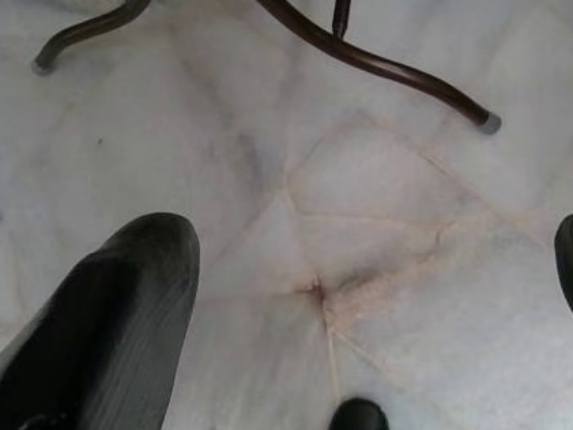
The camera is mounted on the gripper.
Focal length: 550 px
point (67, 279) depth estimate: 3.0in
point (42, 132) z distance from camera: 31.5in
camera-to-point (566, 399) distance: 24.0in
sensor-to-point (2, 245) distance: 30.1in
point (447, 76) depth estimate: 27.9in
